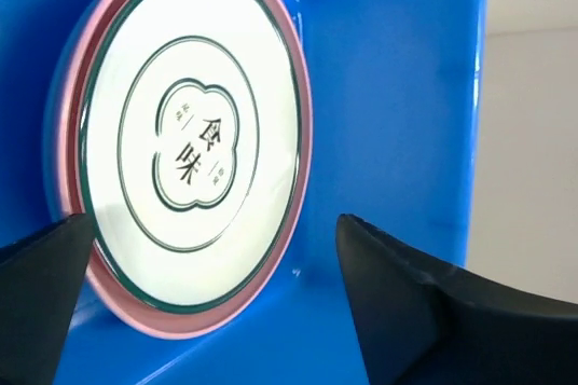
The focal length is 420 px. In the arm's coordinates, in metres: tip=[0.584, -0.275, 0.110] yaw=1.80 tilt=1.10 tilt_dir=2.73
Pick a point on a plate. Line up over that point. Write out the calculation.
Plate: at (179, 115)
Where the gripper would land: (121, 205)
Error right in the image: about 0.038 m
Error up in the image: about 0.040 m
Image right, in the arm's axes = (cos(yaw), sin(yaw)) = (cos(1.80), sin(1.80)) = (-0.227, 0.974)
Image up, in the arm's axes = (-sin(yaw), cos(yaw)) = (-0.974, -0.227)
Move = error right * image right + error up * image up = 0.038 * (-0.227, 0.974) + 0.040 * (-0.974, -0.227) = (-0.048, 0.028) m
Goal = tip + move = (0.584, -0.275) + (-0.048, 0.028) = (0.536, -0.247) m
Length of the move = sqrt((-0.048)^2 + 0.028^2) = 0.056 m
Lined up before the move (within 0.02 m)? 0.056 >= 0.02, so no
